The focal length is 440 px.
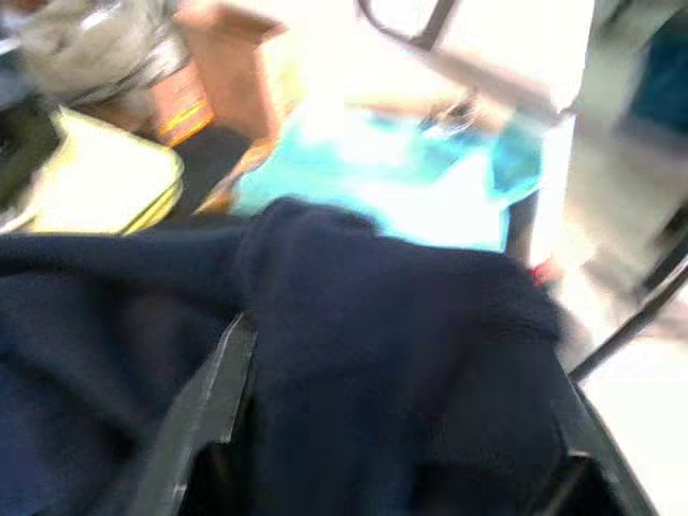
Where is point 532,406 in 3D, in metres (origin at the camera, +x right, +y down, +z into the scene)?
(0.029, 0.023, 0.068)

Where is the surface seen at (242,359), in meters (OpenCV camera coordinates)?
(-0.017, 0.017, 0.072)

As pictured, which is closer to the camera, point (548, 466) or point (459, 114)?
point (548, 466)

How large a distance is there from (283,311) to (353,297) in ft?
0.04

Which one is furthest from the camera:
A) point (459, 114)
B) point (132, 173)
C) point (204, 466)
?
point (459, 114)

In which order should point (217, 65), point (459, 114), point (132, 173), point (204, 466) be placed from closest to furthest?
point (204, 466) < point (132, 173) < point (459, 114) < point (217, 65)

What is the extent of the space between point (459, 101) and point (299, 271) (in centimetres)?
59.7

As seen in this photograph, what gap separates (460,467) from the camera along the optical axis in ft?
0.23

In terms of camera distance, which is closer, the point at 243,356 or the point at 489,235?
the point at 243,356

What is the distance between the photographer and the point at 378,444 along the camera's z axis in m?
0.07

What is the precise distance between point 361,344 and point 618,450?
42 mm

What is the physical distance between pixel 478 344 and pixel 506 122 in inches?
22.13

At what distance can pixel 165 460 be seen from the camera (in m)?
0.06

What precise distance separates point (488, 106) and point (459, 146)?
0.06m

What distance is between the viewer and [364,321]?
0.243ft

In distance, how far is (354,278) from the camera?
0.08 metres

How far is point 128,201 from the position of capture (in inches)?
16.14

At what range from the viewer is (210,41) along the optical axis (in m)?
0.86

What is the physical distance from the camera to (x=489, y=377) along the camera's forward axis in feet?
0.23

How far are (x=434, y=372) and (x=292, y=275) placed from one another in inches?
1.16

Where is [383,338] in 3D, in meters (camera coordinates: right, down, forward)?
(0.006, 0.014, 0.073)

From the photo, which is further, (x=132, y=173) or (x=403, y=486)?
(x=132, y=173)

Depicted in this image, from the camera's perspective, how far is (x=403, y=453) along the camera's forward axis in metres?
0.07
